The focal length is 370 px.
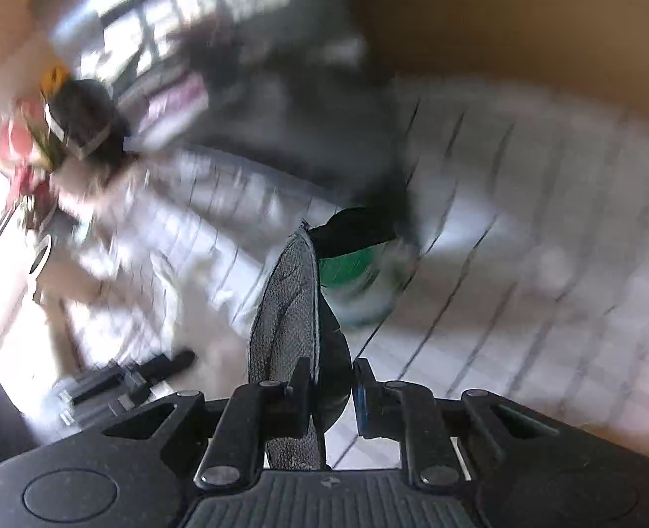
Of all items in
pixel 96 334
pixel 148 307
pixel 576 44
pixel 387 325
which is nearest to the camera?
pixel 576 44

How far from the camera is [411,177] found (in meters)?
0.337

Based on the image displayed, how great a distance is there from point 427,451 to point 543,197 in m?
0.252

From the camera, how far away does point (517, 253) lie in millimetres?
271

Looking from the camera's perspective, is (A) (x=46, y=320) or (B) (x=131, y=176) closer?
(A) (x=46, y=320)

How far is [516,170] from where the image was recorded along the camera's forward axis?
255 millimetres

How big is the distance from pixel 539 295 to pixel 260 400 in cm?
26.4

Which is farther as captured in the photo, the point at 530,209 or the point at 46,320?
the point at 46,320

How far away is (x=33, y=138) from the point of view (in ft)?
2.550

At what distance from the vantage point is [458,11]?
0.204 m

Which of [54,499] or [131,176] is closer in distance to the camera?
[54,499]

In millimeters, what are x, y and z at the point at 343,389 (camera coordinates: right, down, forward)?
(6, 42, 120)

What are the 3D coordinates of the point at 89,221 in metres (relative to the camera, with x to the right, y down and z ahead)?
(-0.598, -0.115, 0.809)

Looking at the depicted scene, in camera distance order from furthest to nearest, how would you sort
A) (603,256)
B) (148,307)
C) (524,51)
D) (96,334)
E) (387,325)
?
(96,334), (148,307), (387,325), (603,256), (524,51)

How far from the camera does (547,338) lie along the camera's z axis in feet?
0.885

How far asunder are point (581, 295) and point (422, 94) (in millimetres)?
206

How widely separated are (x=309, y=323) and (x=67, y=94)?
87.8 cm

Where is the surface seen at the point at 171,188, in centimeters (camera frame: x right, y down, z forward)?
(-26.6, -13.5, 60.3)

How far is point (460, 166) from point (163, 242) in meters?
0.416

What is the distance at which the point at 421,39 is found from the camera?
0.243 metres

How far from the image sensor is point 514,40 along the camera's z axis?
192 millimetres

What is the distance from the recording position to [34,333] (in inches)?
26.08

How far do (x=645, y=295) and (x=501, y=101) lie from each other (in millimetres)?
193
